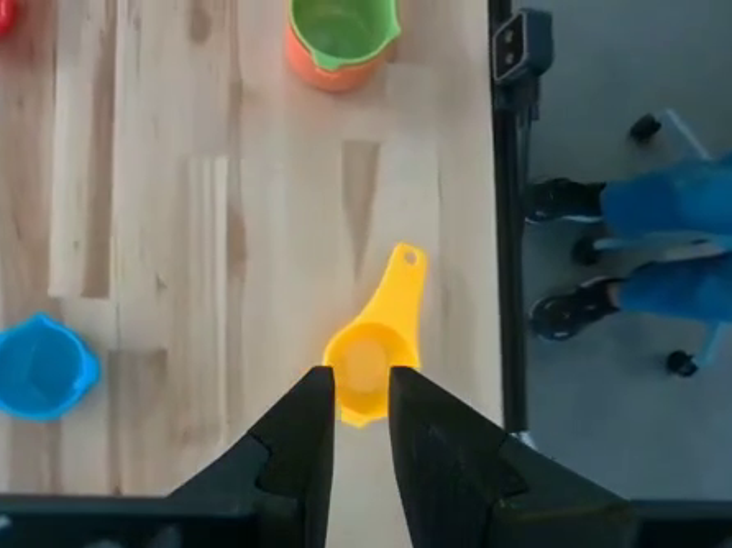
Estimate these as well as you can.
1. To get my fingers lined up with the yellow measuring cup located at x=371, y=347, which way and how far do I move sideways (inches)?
1.1 inches to the right, roughly.
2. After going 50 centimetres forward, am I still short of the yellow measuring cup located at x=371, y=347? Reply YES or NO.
NO
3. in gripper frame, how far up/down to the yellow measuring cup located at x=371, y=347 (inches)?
Move 4.5 inches down.
